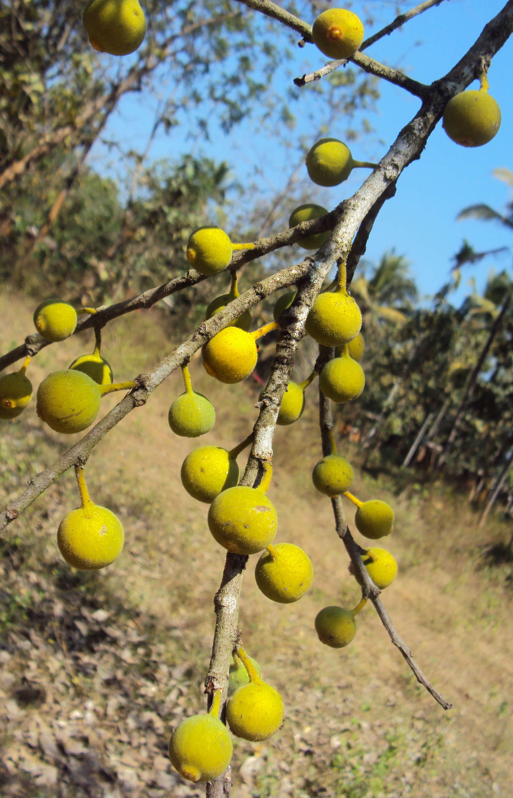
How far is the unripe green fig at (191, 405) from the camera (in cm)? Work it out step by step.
Edge pixels: (187, 364), (187, 437)
Real size ~ 2.2 cm
Apparent size = 437 - 364 = 73 px
Focal length ~ 620 px
Distance = focal length * real size / apparent size = 620 * 2.2 / 73 = 18.7 cm
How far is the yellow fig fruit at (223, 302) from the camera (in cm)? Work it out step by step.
Edge pixels: (233, 270), (234, 326)
Real size ~ 1.8 cm
Apparent size = sqrt((234 - 233)**2 + (326 - 270)**2) = 56 px
Distance = focal length * real size / apparent size = 620 * 1.8 / 56 = 19.9 cm
